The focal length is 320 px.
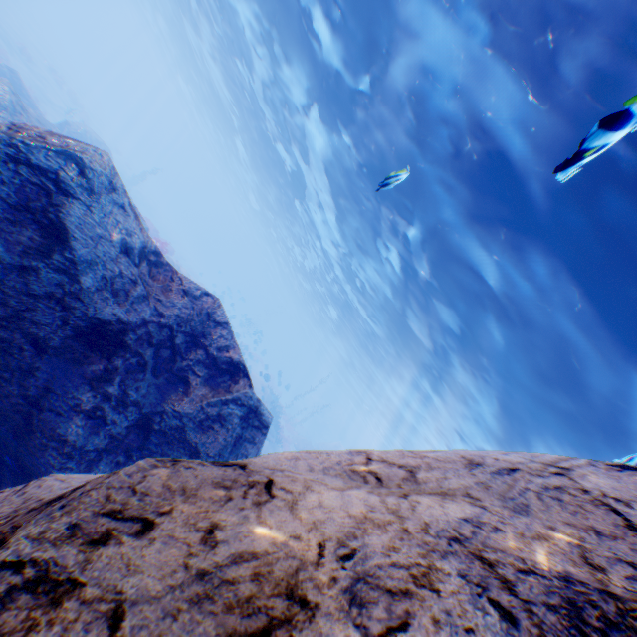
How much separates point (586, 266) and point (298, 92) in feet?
46.2

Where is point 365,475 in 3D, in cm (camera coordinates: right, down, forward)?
(26, 87, 177)

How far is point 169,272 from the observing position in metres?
5.20

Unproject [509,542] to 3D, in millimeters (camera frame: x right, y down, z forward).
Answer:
(771, 908, 1289)

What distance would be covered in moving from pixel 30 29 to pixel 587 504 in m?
55.1

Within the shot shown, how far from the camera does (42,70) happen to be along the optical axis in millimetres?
28891

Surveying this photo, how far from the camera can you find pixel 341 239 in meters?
19.9

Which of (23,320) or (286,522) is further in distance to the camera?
(23,320)

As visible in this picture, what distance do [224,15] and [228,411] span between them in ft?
76.3

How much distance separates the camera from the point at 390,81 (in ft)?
30.4

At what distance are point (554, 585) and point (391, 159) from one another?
12073 millimetres

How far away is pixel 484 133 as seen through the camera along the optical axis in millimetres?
7469

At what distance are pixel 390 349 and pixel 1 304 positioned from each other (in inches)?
837

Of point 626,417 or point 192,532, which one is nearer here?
point 192,532

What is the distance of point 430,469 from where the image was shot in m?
1.78

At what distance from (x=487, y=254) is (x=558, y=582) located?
9634mm

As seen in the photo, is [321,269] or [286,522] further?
[321,269]

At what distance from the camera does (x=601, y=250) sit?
647 cm

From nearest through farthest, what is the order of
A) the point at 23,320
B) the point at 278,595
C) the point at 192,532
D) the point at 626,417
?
the point at 278,595 < the point at 192,532 < the point at 23,320 < the point at 626,417

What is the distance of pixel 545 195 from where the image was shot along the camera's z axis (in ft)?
22.7

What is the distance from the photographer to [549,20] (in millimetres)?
5320

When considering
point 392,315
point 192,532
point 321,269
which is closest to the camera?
point 192,532

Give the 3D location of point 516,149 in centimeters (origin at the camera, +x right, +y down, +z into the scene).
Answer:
(433, -370, 698)
